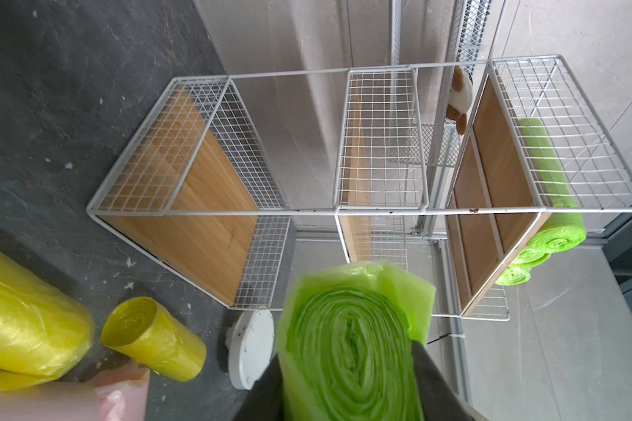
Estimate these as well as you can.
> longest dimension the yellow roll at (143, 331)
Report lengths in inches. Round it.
5 inches.
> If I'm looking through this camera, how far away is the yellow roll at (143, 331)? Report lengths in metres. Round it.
0.28 metres.
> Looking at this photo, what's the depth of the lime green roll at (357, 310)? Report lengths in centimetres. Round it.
8 centimetres.
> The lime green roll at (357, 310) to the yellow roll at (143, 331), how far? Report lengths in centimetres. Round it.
30 centimetres.
